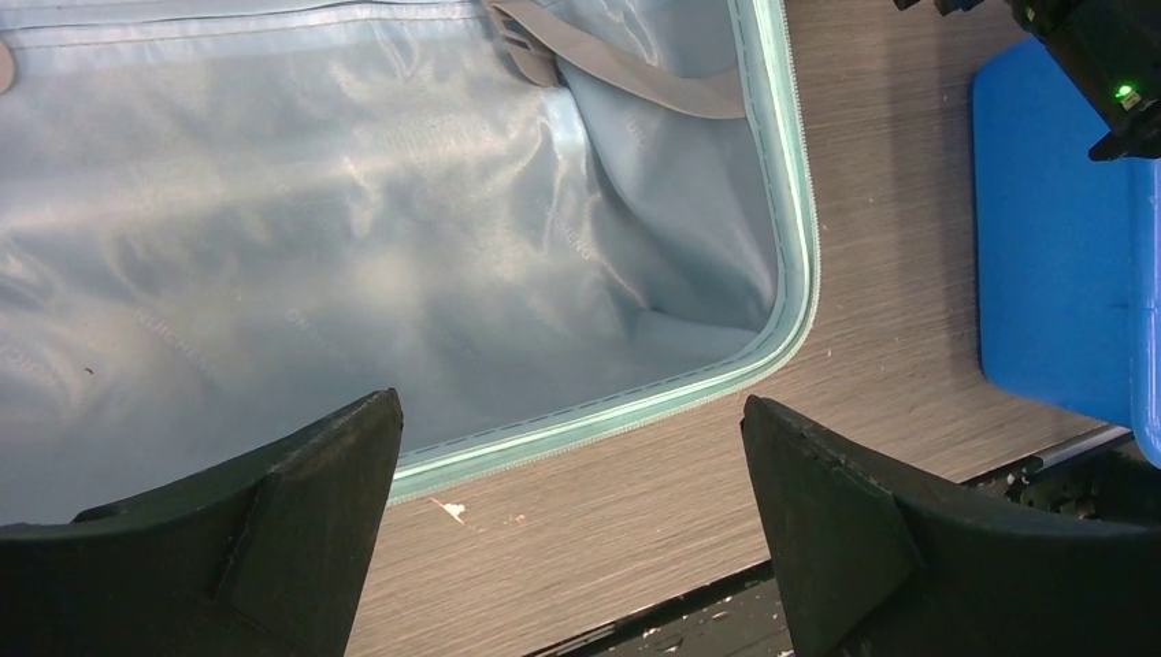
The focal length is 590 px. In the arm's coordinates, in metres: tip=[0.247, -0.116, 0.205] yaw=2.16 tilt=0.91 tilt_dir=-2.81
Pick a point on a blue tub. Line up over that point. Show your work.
Blue tub: at (1065, 208)
Spot straight below the gripper: (469, 363)
Offset right in the image ≈ 0.361 m
Offset up in the image ≈ 0.094 m
Image right, in the arm's axes = (cos(yaw), sin(yaw)) = (cos(2.16), sin(2.16)) = (-0.556, 0.831)
Image up, in the arm's axes = (-sin(yaw), cos(yaw)) = (-0.831, -0.556)
Move = offset right × image right + offset up × image up = 0.361 × (-0.556, 0.831) + 0.094 × (-0.831, -0.556) = (-0.279, 0.248) m
Target = tip + move = (0.247, -0.116) + (-0.279, 0.248) = (-0.032, 0.132) m
Length of the move = √((-0.279)² + 0.248²) = 0.373 m
Lined up already (within 0.02 m)? 0.373 ≥ 0.02, so no
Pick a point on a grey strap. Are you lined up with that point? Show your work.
Grey strap: at (538, 34)
Spot straight below the gripper: (469, 363)
Offset right in the image ≈ 0.030 m
Offset up in the image ≈ 0.167 m
Image right, in the arm's axes = (cos(yaw), sin(yaw)) = (cos(2.16), sin(2.16)) = (-0.556, 0.831)
Image up, in the arm's axes = (-sin(yaw), cos(yaw)) = (-0.831, -0.556)
Move = offset right × image right + offset up × image up = 0.030 × (-0.556, 0.831) + 0.167 × (-0.831, -0.556) = (-0.155, -0.068) m
Target = tip + move = (0.247, -0.116) + (-0.155, -0.068) = (0.092, -0.184) m
Length of the move = √((-0.155)² + (-0.068)²) = 0.169 m
Lined up (within 0.02 m)? 0.169 ≥ 0.02, so no
